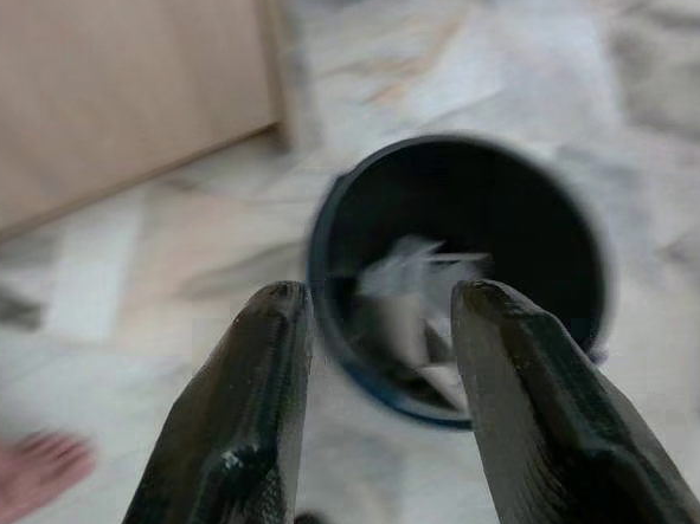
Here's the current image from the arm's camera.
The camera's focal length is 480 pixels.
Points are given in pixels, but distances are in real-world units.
The distance from the point at <361, 271> to the point at <348, 94> is 38.0 centimetres.
The picture puts the point at <585, 143> at a depth of 87.5 centimetres.
Of the point at <361, 271> and the point at <580, 24>, the one sitting further away is the point at <580, 24>.
Relative to the camera, the point at <348, 94> sits at a depth of 88.1 centimetres.
Taking depth into account, the point at <580, 24> and the point at <585, 143> are 27.7 centimetres apart.
